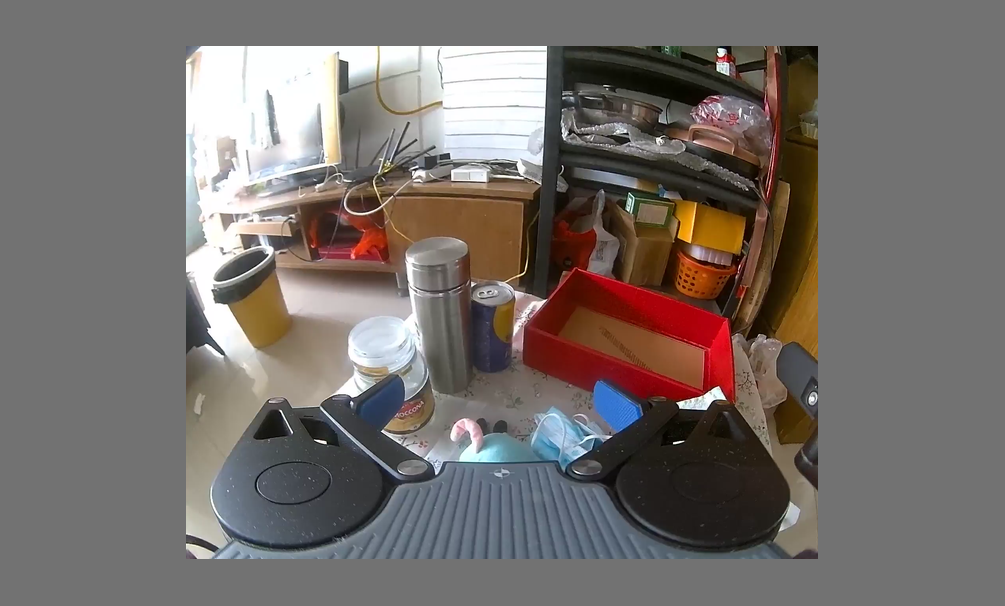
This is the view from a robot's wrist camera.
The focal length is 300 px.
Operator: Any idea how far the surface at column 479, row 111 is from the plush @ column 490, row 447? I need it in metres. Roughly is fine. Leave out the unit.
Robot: 0.99
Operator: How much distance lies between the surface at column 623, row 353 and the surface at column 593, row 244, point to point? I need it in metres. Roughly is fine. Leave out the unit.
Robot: 0.42
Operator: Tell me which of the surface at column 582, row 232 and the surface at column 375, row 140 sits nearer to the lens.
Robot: surface at column 582, row 232
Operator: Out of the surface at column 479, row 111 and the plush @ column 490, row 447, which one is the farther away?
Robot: surface at column 479, row 111
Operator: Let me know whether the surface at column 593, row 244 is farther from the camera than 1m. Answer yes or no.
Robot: No.
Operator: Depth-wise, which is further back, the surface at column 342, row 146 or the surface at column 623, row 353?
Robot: surface at column 342, row 146
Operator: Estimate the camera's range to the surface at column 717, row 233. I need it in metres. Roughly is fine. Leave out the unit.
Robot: 0.60
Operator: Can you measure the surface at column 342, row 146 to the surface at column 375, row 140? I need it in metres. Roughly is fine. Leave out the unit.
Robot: 0.15
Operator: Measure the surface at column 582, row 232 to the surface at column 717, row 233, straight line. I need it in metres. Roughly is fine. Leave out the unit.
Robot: 0.38
